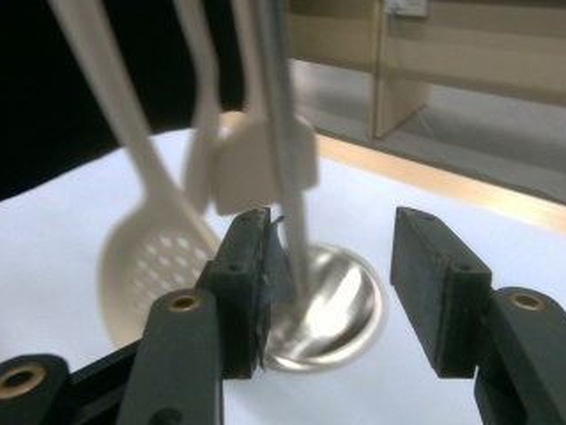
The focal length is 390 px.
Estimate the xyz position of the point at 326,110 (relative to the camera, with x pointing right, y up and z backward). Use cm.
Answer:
(25.7, 59.6, -224.5)

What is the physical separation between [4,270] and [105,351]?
0.621 ft

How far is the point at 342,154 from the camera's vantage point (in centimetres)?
58.6

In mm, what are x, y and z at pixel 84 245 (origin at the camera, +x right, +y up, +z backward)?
(-228, -38, -448)

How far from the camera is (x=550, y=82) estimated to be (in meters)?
1.283

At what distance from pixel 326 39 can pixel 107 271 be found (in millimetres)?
1835

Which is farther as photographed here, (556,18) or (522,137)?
(522,137)

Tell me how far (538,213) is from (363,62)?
4.886 ft

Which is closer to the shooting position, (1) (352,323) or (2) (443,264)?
(2) (443,264)

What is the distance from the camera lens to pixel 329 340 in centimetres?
31.1

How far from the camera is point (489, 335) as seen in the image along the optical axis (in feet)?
0.227

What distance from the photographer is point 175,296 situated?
0.236 ft

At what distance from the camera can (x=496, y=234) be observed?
1.292 ft

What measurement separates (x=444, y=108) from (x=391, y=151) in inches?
21.82

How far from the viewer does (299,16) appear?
1.860 m

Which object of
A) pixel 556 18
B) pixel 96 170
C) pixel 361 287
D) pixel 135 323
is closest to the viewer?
pixel 135 323

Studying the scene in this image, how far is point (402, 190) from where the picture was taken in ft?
1.547

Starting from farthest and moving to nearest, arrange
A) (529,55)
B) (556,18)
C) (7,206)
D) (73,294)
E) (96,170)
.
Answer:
(529,55), (556,18), (96,170), (7,206), (73,294)

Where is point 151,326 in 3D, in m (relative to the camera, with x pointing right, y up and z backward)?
(-0.022, -0.019, -0.064)

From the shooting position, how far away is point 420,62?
158.2cm

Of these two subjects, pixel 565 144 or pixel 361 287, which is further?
pixel 565 144

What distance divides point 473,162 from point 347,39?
787 millimetres

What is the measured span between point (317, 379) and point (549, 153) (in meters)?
1.805
